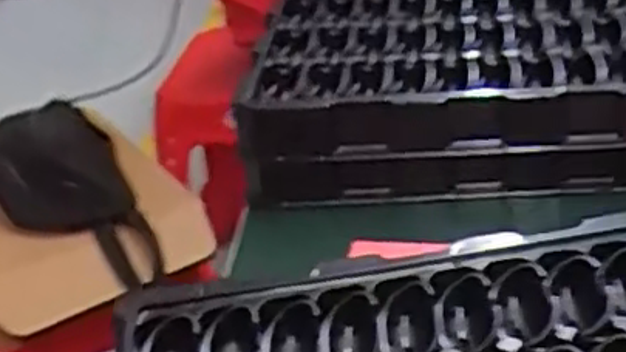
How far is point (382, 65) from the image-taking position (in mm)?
669

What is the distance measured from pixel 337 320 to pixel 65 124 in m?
0.673

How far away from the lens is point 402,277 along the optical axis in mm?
506

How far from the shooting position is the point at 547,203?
62.4 centimetres

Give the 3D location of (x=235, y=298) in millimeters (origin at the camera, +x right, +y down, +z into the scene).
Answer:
(-39, 65, 502)

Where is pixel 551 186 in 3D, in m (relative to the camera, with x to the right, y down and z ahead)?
(0.163, 0.007, 0.625)

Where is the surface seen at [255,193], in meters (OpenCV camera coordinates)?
(-0.038, 0.013, 0.664)

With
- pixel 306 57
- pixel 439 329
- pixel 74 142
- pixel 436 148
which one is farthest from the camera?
pixel 74 142

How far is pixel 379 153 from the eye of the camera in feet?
2.053

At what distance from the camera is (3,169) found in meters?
1.049

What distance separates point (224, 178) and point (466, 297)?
38.60 inches

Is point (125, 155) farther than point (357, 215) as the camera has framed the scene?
Yes

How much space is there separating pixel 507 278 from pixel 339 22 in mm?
300

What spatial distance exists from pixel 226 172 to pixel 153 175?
14.24 inches

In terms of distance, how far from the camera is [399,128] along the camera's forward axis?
2.022 feet

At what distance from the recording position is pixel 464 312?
50.6cm

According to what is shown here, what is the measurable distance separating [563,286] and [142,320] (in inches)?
8.97

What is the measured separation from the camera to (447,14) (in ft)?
2.383

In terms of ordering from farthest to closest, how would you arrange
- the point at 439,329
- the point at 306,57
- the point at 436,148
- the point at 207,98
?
1. the point at 207,98
2. the point at 306,57
3. the point at 436,148
4. the point at 439,329

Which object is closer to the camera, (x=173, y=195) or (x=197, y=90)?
(x=173, y=195)

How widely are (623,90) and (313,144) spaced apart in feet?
0.689

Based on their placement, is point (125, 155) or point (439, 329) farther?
point (125, 155)

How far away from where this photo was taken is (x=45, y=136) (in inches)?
40.96
